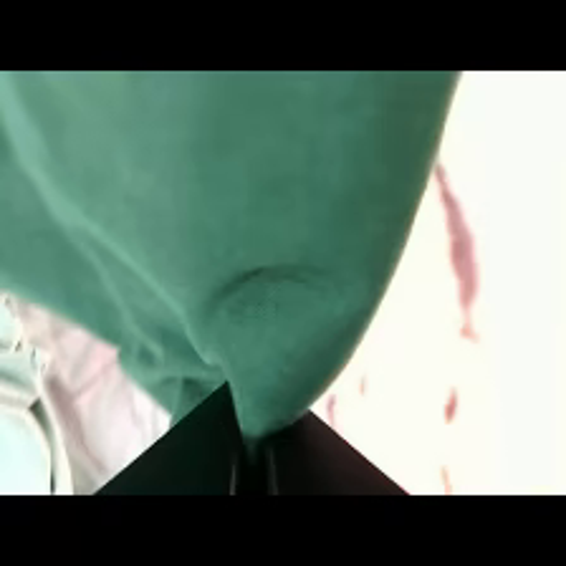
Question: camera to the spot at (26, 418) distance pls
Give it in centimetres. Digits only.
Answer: 48.7

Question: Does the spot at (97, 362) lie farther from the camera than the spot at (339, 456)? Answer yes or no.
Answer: Yes

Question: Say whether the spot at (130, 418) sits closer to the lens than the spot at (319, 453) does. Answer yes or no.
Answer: No

